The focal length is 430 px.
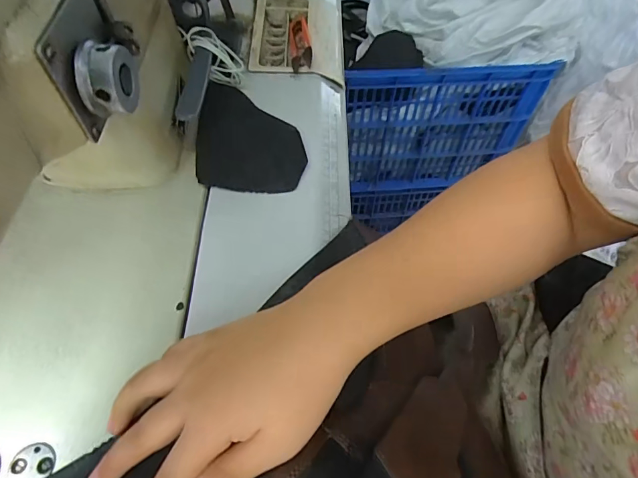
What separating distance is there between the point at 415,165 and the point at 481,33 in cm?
27.6

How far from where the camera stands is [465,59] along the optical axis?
2.242 feet

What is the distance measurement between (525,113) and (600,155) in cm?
59.2

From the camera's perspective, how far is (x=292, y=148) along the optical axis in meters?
0.383

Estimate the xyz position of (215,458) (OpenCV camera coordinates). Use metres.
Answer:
(-0.054, 0.115, 0.227)

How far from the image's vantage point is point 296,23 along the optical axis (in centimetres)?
49.8

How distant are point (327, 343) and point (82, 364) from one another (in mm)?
174

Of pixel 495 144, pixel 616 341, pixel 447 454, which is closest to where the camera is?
pixel 616 341

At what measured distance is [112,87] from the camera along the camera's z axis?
0.754ft

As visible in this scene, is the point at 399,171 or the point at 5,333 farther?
the point at 399,171

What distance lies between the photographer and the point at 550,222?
0.858 feet

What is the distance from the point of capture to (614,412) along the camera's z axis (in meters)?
0.207

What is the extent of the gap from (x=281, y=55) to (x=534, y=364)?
0.416 metres

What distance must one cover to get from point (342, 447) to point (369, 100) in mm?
587

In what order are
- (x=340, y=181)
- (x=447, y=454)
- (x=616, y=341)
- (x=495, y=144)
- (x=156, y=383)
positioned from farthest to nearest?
(x=495, y=144) → (x=340, y=181) → (x=447, y=454) → (x=156, y=383) → (x=616, y=341)

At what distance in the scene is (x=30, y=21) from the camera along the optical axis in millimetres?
203

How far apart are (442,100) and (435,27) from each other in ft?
0.388

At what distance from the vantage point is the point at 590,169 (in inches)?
9.55

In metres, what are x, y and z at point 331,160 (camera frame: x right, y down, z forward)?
(0.013, -0.075, 0.402)

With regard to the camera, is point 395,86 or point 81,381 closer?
point 81,381

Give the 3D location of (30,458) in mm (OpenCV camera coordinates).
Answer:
(-171, 131, 265)

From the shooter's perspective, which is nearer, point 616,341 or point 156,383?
point 616,341

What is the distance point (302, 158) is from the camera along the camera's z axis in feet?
1.253
